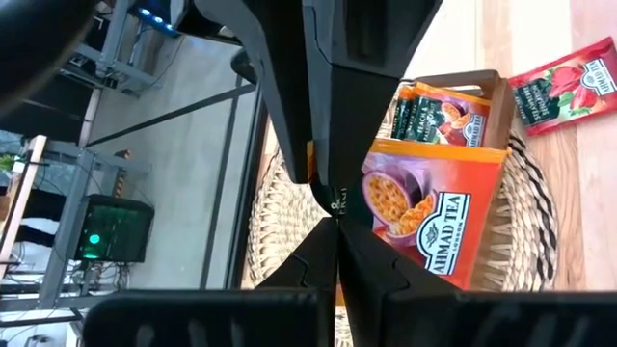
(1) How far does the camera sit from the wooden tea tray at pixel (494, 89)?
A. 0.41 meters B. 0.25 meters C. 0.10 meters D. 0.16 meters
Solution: B
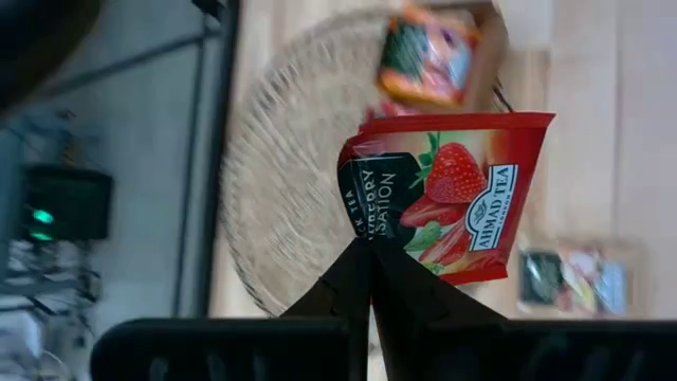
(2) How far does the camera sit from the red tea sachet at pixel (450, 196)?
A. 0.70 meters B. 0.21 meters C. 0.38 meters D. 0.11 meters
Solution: D
